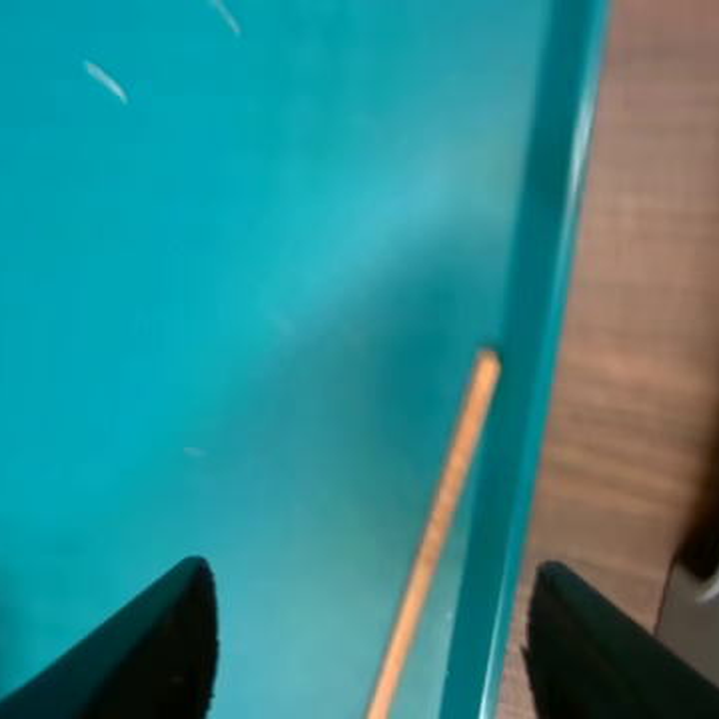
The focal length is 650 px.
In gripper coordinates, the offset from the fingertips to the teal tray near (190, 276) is 6 cm left, 0 cm up and 14 cm forward.
